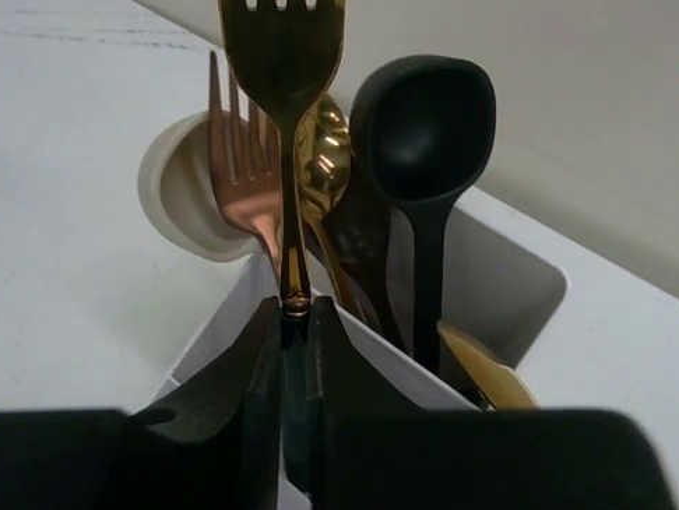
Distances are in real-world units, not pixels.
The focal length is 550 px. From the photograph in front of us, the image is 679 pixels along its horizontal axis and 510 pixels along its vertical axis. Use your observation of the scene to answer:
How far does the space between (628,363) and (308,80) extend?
0.272 meters

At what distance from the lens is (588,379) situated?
30.2 cm

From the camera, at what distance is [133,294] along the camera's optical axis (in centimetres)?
31.3

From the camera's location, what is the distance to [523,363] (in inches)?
6.75

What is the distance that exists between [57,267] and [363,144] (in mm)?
237

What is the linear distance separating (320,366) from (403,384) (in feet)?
0.330

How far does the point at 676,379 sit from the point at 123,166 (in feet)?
1.175

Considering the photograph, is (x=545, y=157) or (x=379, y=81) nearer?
(x=379, y=81)

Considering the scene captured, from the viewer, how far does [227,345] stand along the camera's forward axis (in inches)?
8.27

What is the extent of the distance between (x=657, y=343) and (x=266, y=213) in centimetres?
25.4

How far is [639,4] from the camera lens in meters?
0.247

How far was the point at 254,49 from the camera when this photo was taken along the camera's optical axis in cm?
11.2

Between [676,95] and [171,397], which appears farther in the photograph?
[676,95]

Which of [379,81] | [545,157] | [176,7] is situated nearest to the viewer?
[379,81]

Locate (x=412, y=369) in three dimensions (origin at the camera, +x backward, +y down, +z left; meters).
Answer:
(-0.180, 0.037, -0.023)

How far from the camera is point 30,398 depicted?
27.6 centimetres

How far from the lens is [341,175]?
0.601 feet

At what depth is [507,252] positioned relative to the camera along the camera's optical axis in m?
0.187

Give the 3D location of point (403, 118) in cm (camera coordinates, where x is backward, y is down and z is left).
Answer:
(-16.4, -4.1, -1.9)

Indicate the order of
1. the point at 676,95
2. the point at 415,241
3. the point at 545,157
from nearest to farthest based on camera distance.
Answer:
1. the point at 415,241
2. the point at 676,95
3. the point at 545,157

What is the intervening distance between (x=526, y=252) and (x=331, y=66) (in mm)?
99

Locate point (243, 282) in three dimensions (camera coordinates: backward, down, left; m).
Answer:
(-0.198, 0.010, 0.034)

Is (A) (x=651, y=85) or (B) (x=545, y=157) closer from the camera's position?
(A) (x=651, y=85)
